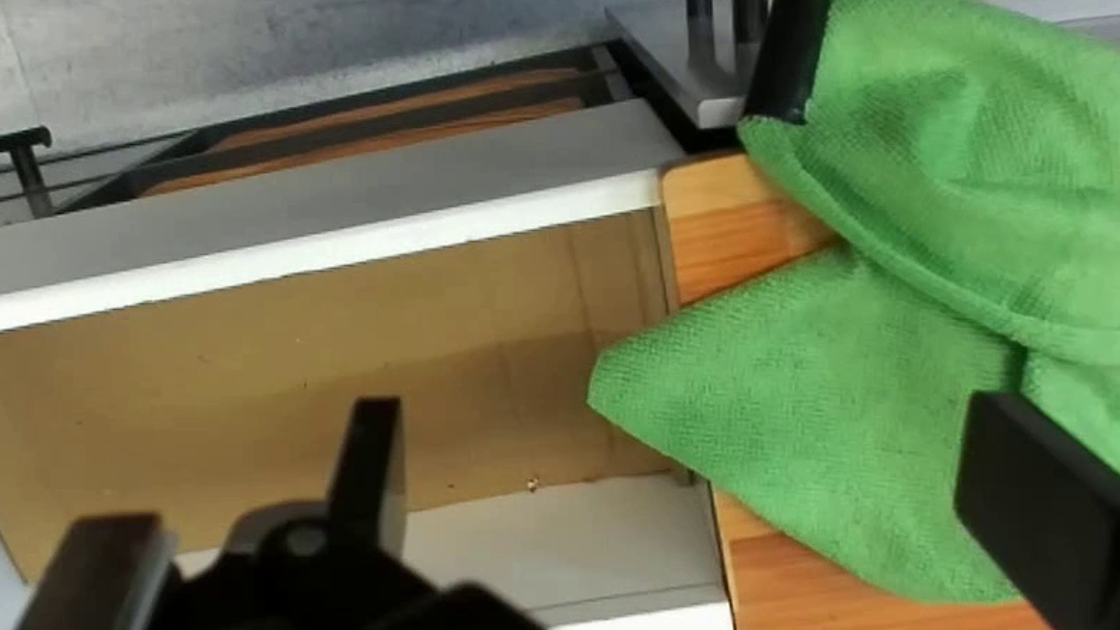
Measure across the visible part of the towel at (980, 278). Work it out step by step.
Real size ≈ 19.2 cm
Edges: (847, 569), (1090, 39)
Size in pixels = √((1090 − 847)² + (569 − 39)²) = 583 px
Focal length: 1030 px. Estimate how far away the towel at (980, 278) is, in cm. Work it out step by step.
Distance = focal length × real size / size in pixels = 1030 × 19.2 / 583 = 33.9 cm
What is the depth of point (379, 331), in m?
0.456
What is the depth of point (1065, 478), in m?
0.134
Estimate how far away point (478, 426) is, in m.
0.473
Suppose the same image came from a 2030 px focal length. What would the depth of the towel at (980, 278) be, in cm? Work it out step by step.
Distance = focal length × real size / size in pixels = 2030 × 19.2 / 583 = 66.9 cm
